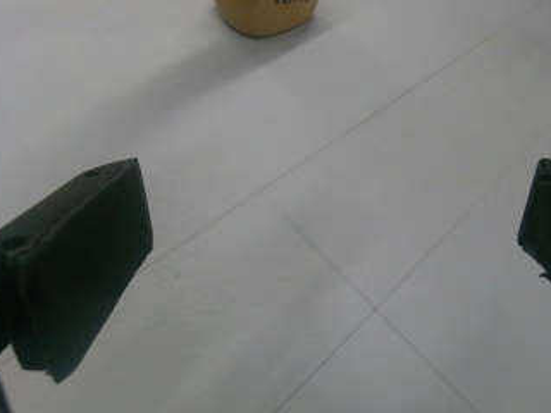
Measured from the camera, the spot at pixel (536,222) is 7.5 centimeters away.
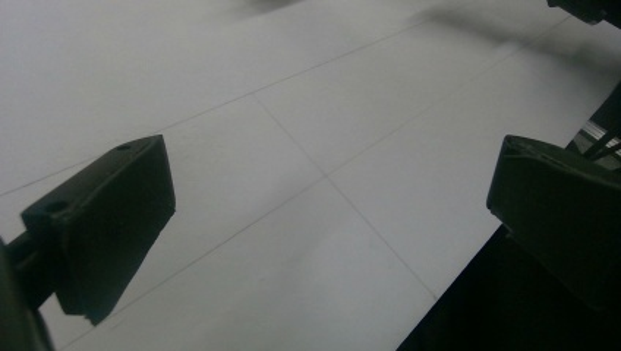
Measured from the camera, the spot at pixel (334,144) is 24.7 centimeters away.
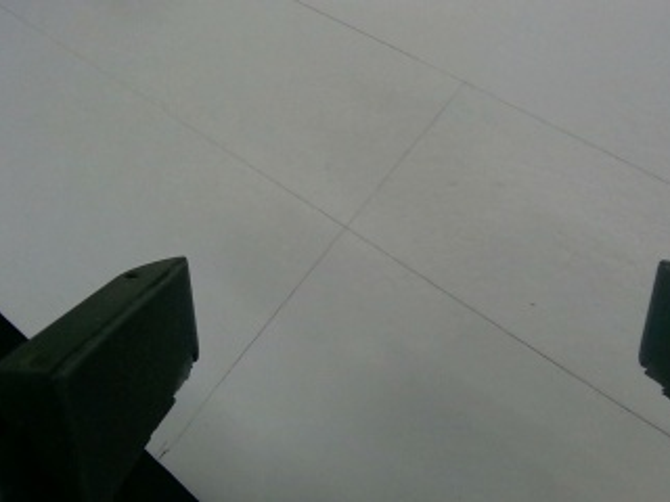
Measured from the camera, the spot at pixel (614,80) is 20.1 centimeters away.
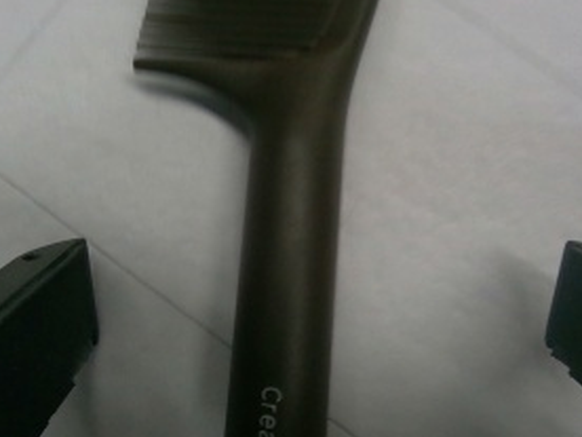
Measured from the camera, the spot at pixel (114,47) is 10.5 centimeters away.
